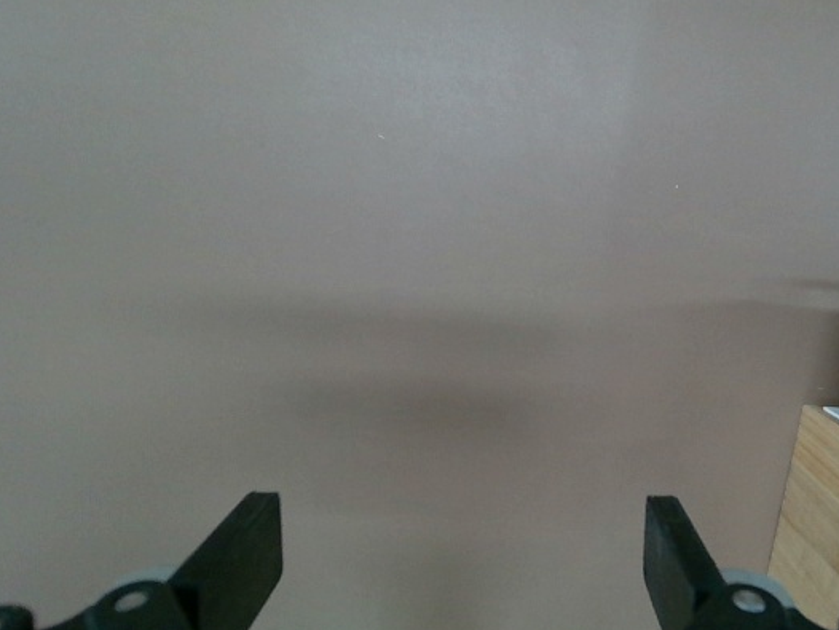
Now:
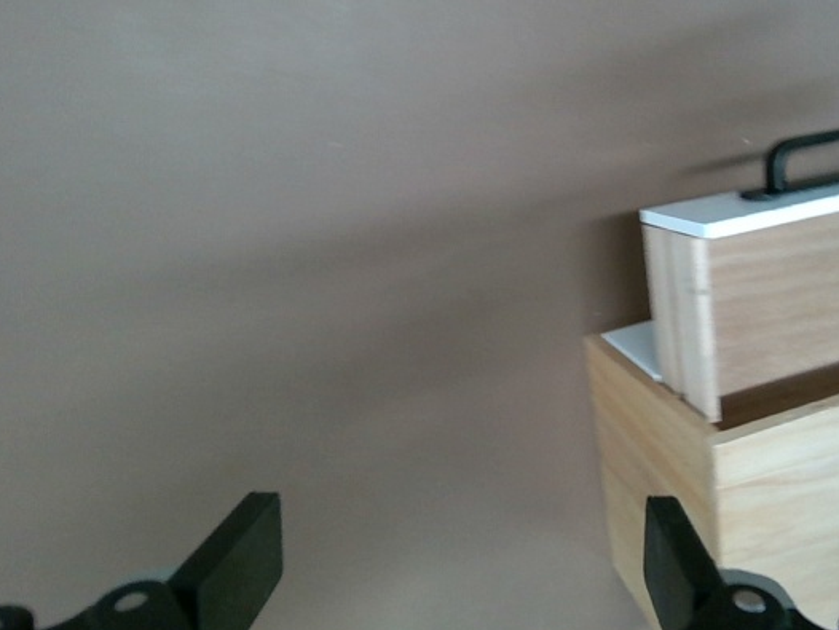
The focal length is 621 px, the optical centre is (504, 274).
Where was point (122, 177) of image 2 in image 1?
[528, 158]
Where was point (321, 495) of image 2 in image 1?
[554, 458]
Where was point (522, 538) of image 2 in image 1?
hidden
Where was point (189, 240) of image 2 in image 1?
[551, 219]
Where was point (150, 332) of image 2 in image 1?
[494, 278]
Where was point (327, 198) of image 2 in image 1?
[658, 222]
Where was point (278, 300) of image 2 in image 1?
[592, 287]
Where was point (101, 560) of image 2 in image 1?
[379, 444]
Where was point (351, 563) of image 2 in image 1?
[550, 527]
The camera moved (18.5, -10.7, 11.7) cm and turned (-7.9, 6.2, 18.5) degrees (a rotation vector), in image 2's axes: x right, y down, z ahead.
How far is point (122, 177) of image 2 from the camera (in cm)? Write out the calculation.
Match in image 1: (528, 158)
Lens distortion: small
Without the rotation = (528, 158) rotated by (7.9, -6.2, -18.5) degrees = (408, 76)
Disparity in x = 408 - 122 = 286 px
Pixels from centre = 408 - 504 = -96 px
Depth = (focal length × move right - pixels from centre × move ahead) / disparity = (621 × 18.5 - (-96) × 11.7) / 286 = (11488.5 - (-1123.2)) / 286 = 12611.7 / 286 = 44.1 cm
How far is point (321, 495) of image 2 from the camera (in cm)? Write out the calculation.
Match in image 1: (554, 458)
Lens distortion: small
Without the rotation = (554, 458) rotated by (7.9, -6.2, -18.5) degrees = (528, 355)
Disparity in x = 528 - 321 = 207 px
Pixels from centre = 528 - 504 = 24 px
Depth = (focal length × move right - pixels from centre × move ahead) / disparity = (621 × 18.5 - 24 × 11.7) / 207 = (11488.5 - 280.8) / 207 = 11207.7 / 207 = 54.1 cm
